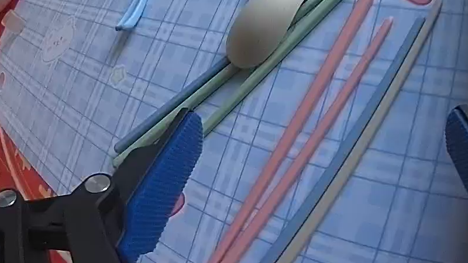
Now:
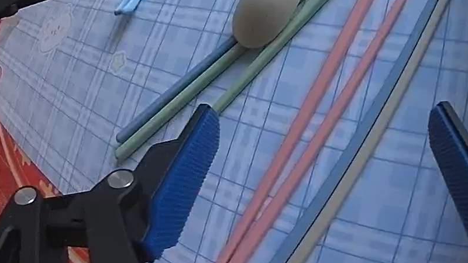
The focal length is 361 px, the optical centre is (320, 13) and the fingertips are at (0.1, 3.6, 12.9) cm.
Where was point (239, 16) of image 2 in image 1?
[233, 37]
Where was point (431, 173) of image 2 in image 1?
[408, 192]
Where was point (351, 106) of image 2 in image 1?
[334, 127]
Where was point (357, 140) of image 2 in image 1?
[339, 159]
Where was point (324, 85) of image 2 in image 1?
[310, 105]
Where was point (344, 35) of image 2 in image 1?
[331, 59]
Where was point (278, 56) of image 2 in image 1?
[268, 77]
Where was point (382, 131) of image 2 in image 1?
[363, 151]
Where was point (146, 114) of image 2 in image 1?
[143, 126]
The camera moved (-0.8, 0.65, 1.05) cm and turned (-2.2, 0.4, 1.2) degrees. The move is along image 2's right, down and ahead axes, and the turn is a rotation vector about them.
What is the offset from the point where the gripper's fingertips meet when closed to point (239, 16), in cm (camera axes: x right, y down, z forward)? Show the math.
In image 1: (233, 37)
Lens distortion: small
Without the rotation = (233, 37) rotated by (2.2, -0.4, -1.2) degrees = (231, 25)
Parallax in y = 25 − 16 = 9 px, too small to triangulate
Estimated depth ≈ 21.1 cm
Right of the camera = (x − centre x) × depth / focal length = (239 − 320) × 21.1 / 361 = -4.7 cm
Down from the camera = (y − centre y) × depth / focal length = (16 − 13) × 21.1 / 361 = 0.2 cm
From the fingertips = (right, down, depth) − fingertips = (-4.7, 0.2, 21.1) − (0.1, 3.6, 12.9) = (-4.8, -3.4, 8.2) cm
If I closed now, would that point be between the fingertips? no
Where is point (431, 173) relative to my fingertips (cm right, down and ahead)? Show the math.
In image 1: (408, 192)
Lens distortion: significant, but it mostly cancels in the depth
Without the rotation = (408, 192) rotated by (2.2, -0.4, -1.2) degrees = (407, 173)
Parallax in x = 407 − 431 = -24 px
Pixels from centre = 407 − 320 = 87 px
Depth = (focal length × move right − pixels from centre × move ahead) / parallax = (361 × (-0.8) − 87 × 1.05) / (-24) = (-288.8 − 91.35) / (-24) = -380.15 / (-24) = 15.8 cm
Right of the camera ≈ 5.4 cm
Down from the camera ≈ 7.8 cm
From the fingertips = (right, down, depth) − fingertips = (5.4, 7.8, 15.8) − (0.1, 3.6, 12.9) = (5.3, 4.2, 2.9) cm
If I closed now, would that point be between the fingertips? no
